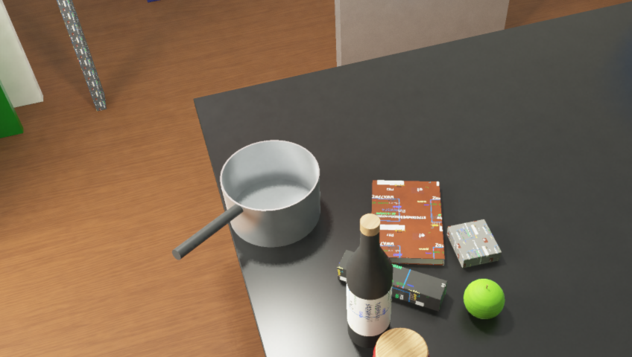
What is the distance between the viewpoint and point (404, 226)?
1.36 m

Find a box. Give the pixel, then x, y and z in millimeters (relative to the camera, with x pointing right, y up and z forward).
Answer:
[473,243], at (308, -127, 1311)

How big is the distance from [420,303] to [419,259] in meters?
0.10

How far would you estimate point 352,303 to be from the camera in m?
1.11

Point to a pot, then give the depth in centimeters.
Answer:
(266, 188), 147.4 centimeters

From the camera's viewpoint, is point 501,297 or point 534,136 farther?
point 534,136

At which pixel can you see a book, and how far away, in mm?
(409, 221), 1367 mm

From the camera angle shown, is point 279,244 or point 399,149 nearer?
point 279,244

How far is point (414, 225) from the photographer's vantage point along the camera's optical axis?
1358mm

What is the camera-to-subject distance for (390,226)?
4.462ft

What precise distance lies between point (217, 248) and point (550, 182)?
1223 mm

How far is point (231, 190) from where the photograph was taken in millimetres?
1425

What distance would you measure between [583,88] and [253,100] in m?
0.82

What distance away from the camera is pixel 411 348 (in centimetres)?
106.0

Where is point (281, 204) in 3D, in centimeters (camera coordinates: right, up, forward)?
(-7.4, -5.5, 144.0)

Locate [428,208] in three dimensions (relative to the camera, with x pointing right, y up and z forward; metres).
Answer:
(0.234, -0.062, 1.389)

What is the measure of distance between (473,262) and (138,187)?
62.12 inches

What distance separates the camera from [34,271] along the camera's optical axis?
2274 millimetres

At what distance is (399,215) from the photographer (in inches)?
54.32

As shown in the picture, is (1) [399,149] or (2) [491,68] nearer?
(1) [399,149]

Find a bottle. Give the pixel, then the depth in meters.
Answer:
(369,286), 1.059 meters
